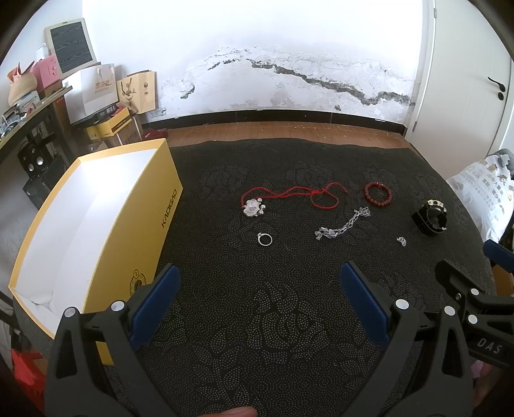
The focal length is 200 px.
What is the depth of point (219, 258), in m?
0.254
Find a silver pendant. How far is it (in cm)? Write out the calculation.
Position in the image: (254, 207)
Edges: (243, 209), (265, 206)
Apparent span = sqrt((265 - 243)**2 + (209 - 206)**2) = 22 px
Actual span ~ 3.4 cm
Depth = focal length * actual span / apparent span = 200 * 3.4 / 22 = 30.9 cm
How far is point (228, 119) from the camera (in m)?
1.487
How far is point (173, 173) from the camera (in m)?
0.300
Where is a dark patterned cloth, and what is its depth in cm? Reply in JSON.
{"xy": [261, 327], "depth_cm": 19.3}
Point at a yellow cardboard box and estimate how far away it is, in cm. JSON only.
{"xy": [93, 241], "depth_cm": 26.3}
